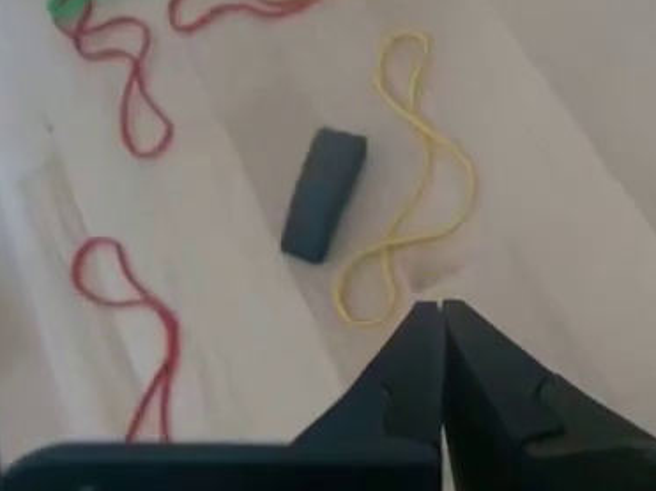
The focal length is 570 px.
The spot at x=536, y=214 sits 0.23 m from the camera.
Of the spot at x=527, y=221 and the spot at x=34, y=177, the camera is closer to the spot at x=527, y=221.
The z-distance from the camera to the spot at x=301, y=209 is 0.25 m.
